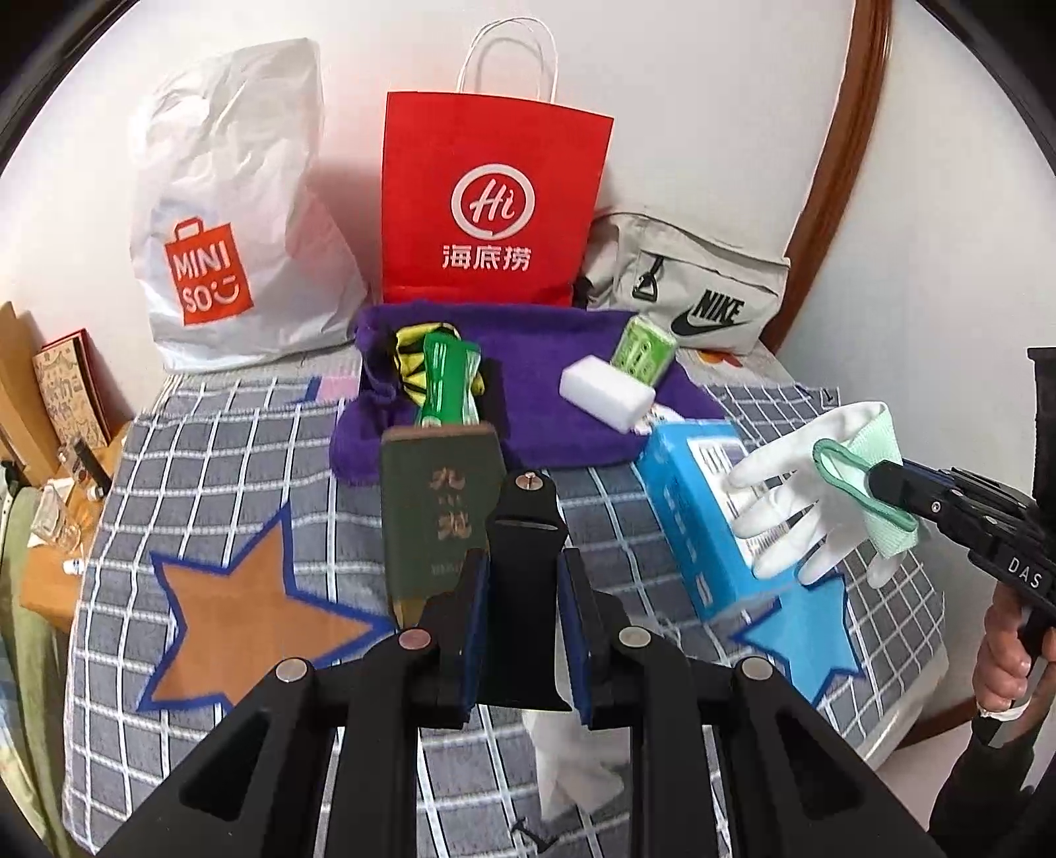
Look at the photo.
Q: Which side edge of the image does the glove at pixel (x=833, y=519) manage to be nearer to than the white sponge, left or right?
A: right
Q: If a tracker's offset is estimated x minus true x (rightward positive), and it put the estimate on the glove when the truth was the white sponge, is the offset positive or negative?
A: positive
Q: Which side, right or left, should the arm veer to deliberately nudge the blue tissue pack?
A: right
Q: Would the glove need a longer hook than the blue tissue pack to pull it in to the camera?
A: no
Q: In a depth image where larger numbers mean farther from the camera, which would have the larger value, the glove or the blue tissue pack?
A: the blue tissue pack
